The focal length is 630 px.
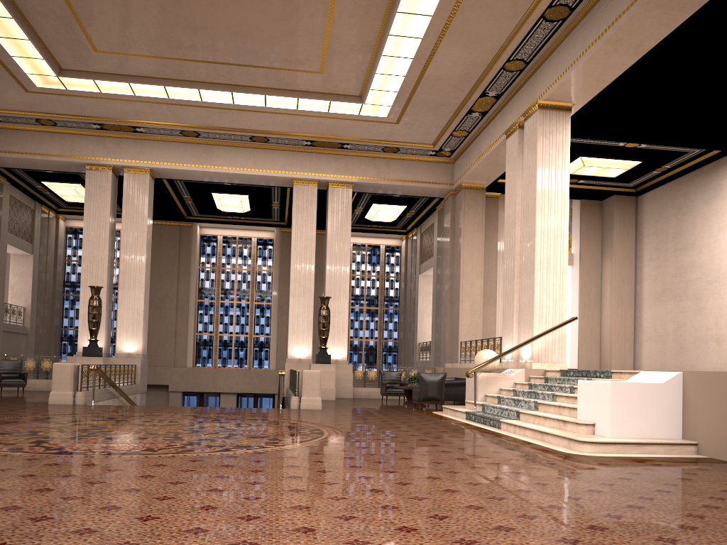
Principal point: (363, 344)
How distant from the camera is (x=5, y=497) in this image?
399cm

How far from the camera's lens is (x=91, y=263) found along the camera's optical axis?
1744 centimetres

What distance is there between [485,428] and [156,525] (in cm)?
705

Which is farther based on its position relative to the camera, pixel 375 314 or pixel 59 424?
pixel 375 314

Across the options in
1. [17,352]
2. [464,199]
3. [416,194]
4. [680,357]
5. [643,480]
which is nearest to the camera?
[643,480]

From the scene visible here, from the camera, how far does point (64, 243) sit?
79.8ft

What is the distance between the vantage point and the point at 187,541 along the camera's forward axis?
10.3ft

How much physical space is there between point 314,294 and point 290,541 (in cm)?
2210

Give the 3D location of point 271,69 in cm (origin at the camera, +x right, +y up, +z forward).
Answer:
(-204, 609, 1385)

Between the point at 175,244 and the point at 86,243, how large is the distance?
6.97 meters

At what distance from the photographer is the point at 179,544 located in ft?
10.0

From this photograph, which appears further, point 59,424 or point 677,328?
point 677,328

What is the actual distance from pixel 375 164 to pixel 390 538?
16.5m

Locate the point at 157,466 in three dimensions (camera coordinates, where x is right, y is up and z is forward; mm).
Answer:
(-1753, -1040, 5318)

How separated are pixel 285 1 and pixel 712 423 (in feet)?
32.2

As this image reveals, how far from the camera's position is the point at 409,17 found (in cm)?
1143

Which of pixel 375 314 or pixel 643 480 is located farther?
pixel 375 314

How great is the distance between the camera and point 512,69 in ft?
43.0

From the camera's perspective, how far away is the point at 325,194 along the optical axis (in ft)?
65.2

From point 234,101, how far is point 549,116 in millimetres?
7557

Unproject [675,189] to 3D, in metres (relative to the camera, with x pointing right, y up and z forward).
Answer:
(8.62, 4.29, 17.28)

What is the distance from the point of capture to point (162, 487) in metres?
4.45

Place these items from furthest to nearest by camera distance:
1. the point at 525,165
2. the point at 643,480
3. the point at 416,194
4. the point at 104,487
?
1. the point at 416,194
2. the point at 525,165
3. the point at 643,480
4. the point at 104,487
